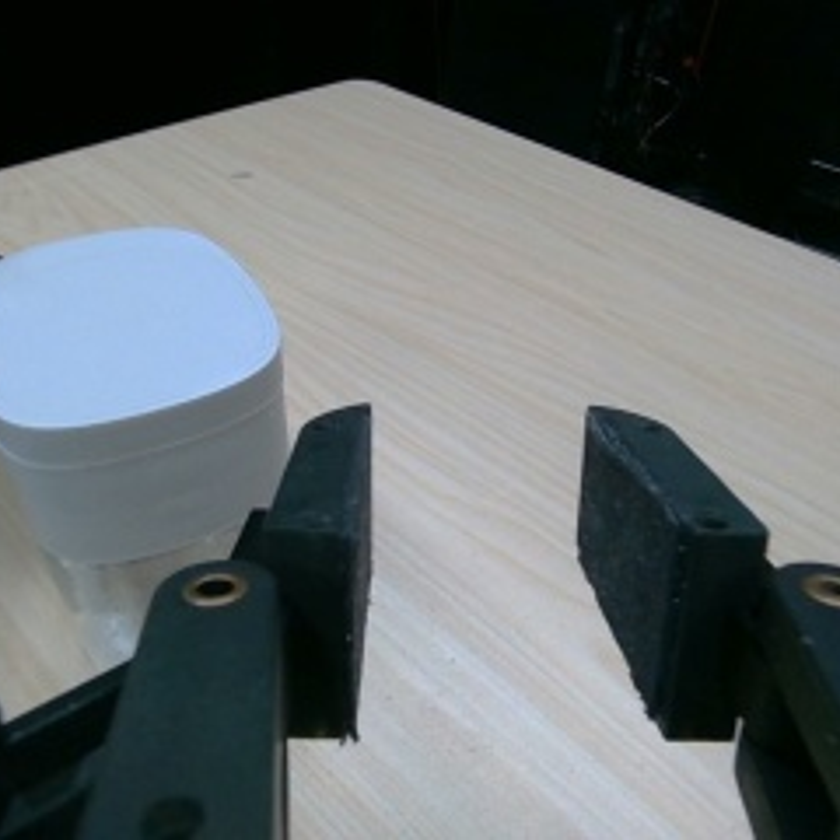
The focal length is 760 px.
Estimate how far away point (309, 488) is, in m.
0.08
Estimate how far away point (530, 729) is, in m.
0.24
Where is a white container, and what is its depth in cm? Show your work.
Position in the image: (120, 327)
Endpoints: (15, 480), (277, 362)
Size in pixels = sqrt((277 - 15)^2 + (480 - 362)^2) = 287 px
Physical size ≈ 6.8 cm
Depth = focal length * physical size / size in pixels = 760 * 6.8 / 287 = 18.0 cm
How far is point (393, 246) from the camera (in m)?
0.47
